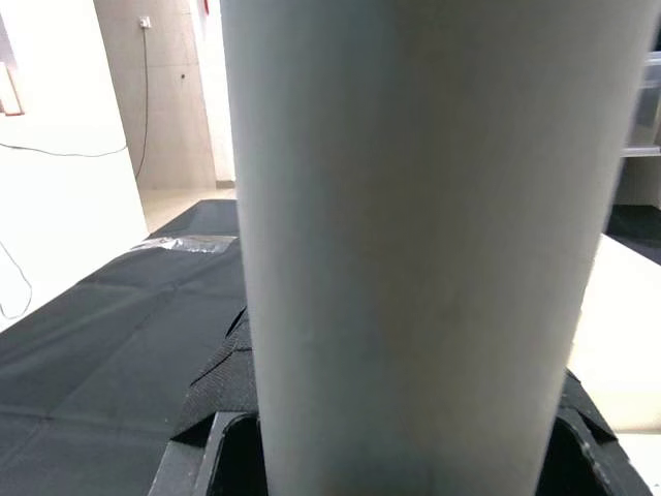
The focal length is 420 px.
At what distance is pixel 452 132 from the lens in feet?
0.141

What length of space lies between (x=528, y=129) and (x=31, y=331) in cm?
48.3

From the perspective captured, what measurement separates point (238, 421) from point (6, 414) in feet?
1.148

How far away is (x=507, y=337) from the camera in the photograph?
2.03 inches

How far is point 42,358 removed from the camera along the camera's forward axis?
36.2 centimetres

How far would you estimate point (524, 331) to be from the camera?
5.2 centimetres

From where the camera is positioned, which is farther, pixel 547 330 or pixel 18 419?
pixel 18 419

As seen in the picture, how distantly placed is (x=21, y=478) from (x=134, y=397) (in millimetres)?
77

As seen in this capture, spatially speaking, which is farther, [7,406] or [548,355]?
[7,406]

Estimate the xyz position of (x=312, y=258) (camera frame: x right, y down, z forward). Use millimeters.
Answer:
(-3, 2, 50)

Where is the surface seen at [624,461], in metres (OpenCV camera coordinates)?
(0.042, 0.031, 0.060)

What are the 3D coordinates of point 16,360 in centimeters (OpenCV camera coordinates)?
(-27.7, 10.1, 36.2)

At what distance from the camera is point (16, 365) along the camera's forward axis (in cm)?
35.6

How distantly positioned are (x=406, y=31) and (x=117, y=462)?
12.28 inches

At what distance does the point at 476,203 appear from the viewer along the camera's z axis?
0.149 feet

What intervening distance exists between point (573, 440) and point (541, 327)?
24 millimetres

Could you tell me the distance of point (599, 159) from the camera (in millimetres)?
46

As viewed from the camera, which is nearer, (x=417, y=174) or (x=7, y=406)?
(x=417, y=174)

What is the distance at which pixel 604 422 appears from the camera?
0.065 metres

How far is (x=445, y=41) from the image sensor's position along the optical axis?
0.040m

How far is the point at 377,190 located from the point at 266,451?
42mm
